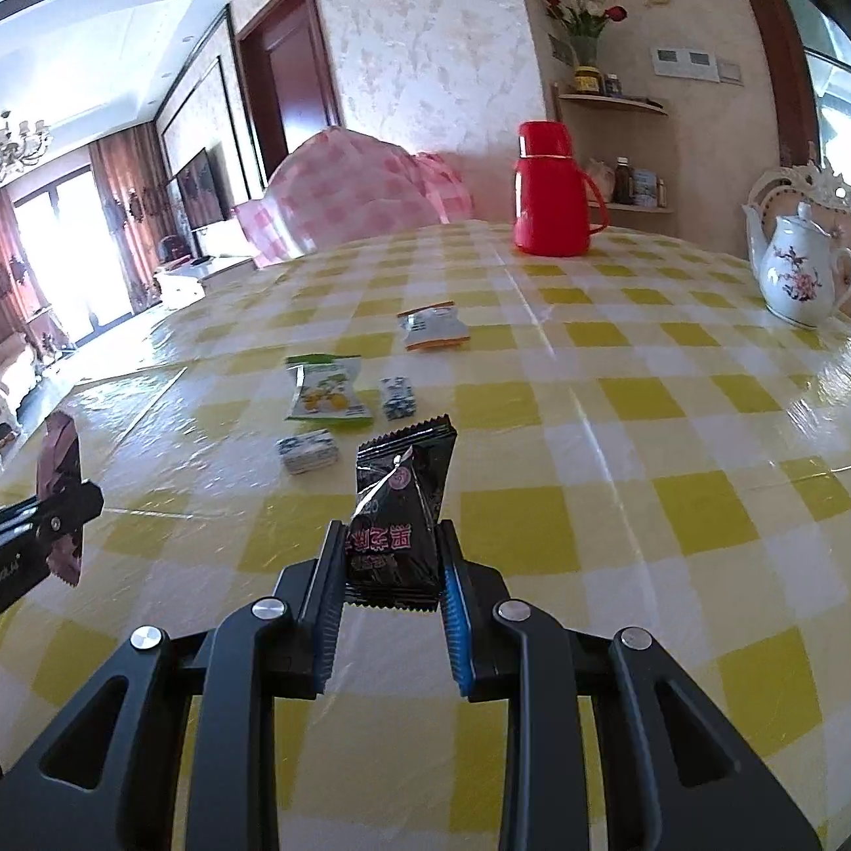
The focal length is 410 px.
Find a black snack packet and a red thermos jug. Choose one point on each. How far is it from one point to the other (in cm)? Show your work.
Black snack packet: pixel (392, 550), depth ≈ 10.7 cm
Red thermos jug: pixel (552, 221), depth ≈ 54.1 cm
Offset across the image ≈ 45.2 cm
Depth offset = 54.1 − 10.7 = 43.4 cm
Straight-line distance = √(offset across the image² + depth offset²) = √(45.2² + 43.4²) = 62.7 cm
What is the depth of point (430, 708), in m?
0.126
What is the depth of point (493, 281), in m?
0.491
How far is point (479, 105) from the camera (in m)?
0.977
